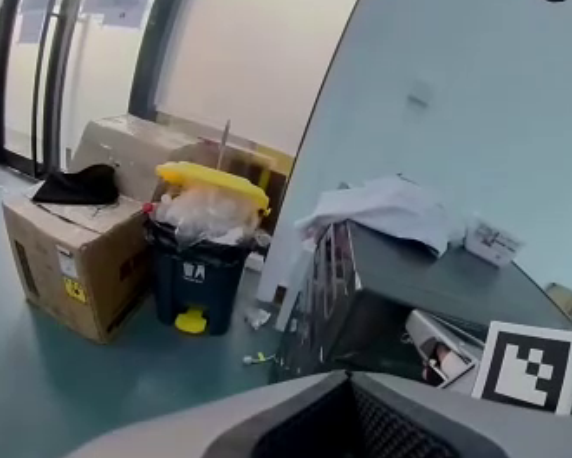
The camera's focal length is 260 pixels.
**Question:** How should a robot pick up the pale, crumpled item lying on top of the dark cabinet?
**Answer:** Pinch a raised fold gently and lift it straight up so it doesn't drag other things off.

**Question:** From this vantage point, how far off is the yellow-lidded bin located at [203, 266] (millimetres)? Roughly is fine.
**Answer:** ~924 millimetres

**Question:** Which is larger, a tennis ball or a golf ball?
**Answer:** A tennis ball

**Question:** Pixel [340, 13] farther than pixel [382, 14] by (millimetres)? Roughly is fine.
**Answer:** ~263 millimetres

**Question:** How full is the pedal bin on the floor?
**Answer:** It is overfull, with rubbish piled up above the rim.

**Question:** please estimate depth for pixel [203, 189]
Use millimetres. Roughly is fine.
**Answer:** ~855 millimetres

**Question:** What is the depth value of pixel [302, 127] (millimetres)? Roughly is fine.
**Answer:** ~1323 millimetres

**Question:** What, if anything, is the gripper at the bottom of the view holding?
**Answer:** Nothing that can be seen

